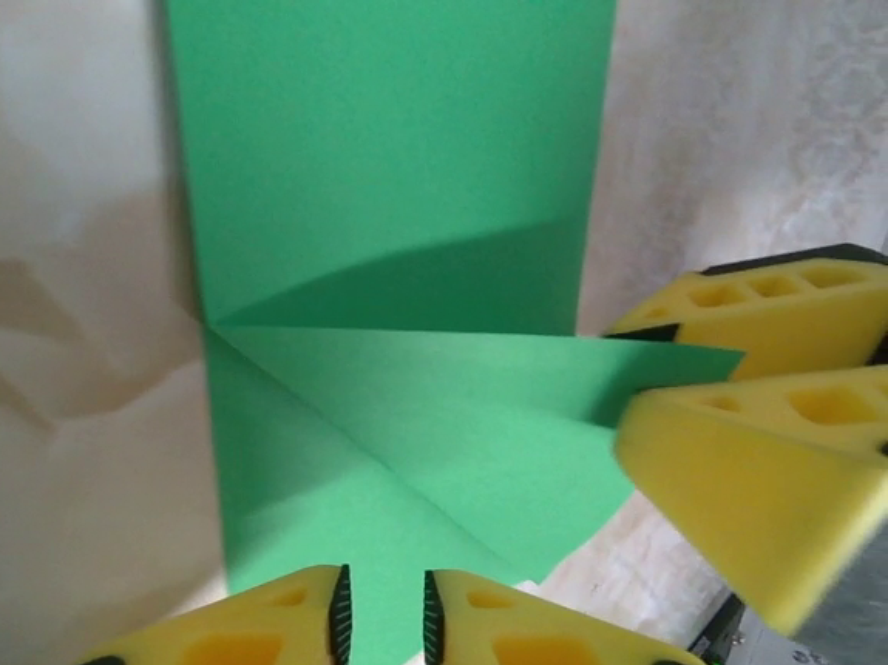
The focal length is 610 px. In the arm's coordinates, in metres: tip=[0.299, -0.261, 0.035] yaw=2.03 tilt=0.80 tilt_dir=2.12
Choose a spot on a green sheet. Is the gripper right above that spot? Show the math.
Green sheet: at (391, 155)
Spot straight below the gripper: (302, 536)
Error right in the image: about 0.020 m
Error up in the image: about 0.064 m
Image right, in the arm's axes = (cos(yaw), sin(yaw)) = (cos(2.03), sin(2.03)) = (-0.443, 0.896)
Image up, in the arm's axes = (-sin(yaw), cos(yaw)) = (-0.896, -0.443)
Move = error right * image right + error up * image up = 0.020 * (-0.443, 0.896) + 0.064 * (-0.896, -0.443) = (-0.066, -0.010) m
Target = tip + move = (0.299, -0.261) + (-0.066, -0.010) = (0.233, -0.271) m
Length of the move = sqrt((-0.066)^2 + (-0.010)^2) = 0.067 m
Lined up (within 0.02 m)? 0.067 >= 0.02, so no
